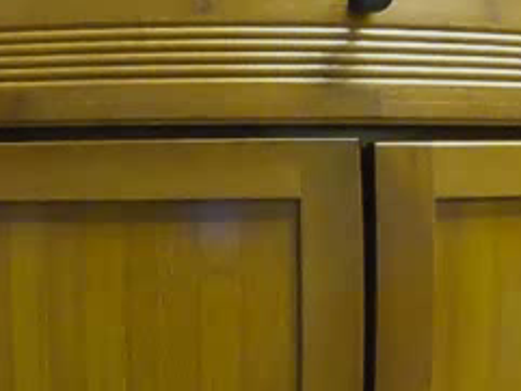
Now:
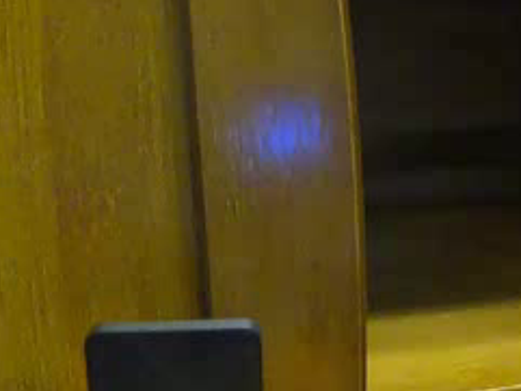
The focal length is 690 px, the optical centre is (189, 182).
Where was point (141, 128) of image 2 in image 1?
[277, 385]
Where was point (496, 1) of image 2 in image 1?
hidden
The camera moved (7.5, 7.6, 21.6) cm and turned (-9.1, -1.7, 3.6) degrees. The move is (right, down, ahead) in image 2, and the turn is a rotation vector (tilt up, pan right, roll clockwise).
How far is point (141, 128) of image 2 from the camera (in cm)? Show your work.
In image 1: (277, 385)
Lens distortion: too large to triangulate
Estimated depth ≈ 15.3 cm
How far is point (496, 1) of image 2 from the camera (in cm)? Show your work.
In image 1: hidden, so can't triangulate
Estimated depth ≈ 47.8 cm
